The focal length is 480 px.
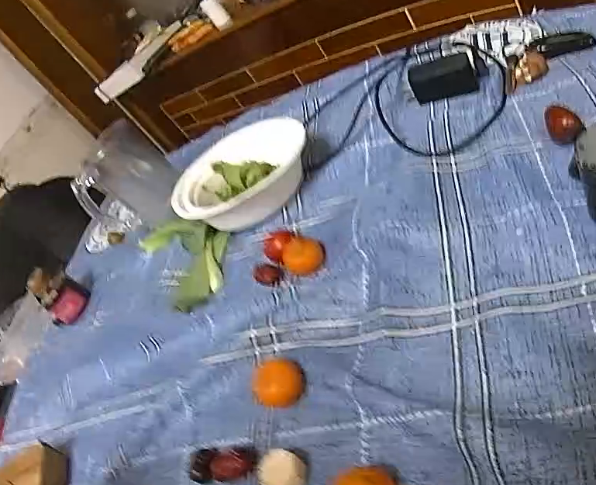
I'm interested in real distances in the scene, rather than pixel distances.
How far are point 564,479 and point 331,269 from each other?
0.240 metres

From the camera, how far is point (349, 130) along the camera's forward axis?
19.49 inches

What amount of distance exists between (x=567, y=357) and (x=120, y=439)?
0.383 meters

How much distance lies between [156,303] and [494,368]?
36.7cm

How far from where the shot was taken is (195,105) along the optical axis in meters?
1.242

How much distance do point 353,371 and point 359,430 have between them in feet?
0.135

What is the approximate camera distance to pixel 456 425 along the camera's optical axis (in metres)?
0.219

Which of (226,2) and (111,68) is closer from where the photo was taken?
(226,2)

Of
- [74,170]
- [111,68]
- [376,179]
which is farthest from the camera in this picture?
[74,170]

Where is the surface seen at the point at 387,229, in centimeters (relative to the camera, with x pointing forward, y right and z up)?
(33.8, 6.4, 1.0)

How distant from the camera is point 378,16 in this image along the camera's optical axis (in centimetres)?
85.3

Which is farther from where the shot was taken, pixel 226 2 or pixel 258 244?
pixel 226 2

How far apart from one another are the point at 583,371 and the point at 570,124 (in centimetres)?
20.3

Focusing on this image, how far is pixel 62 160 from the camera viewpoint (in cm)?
164.6

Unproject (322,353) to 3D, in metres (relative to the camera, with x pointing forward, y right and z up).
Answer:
(0.325, 0.016, -0.077)

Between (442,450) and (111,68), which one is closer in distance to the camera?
(442,450)

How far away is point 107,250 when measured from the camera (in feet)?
2.303

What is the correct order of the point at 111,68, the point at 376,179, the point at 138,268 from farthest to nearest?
the point at 111,68 → the point at 138,268 → the point at 376,179

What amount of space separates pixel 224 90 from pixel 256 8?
0.252 m

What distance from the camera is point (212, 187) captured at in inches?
20.46

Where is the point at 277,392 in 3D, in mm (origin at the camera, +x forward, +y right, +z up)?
(305, -15, -98)

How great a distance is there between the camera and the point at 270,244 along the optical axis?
41.5 centimetres

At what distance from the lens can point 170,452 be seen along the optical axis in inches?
13.86
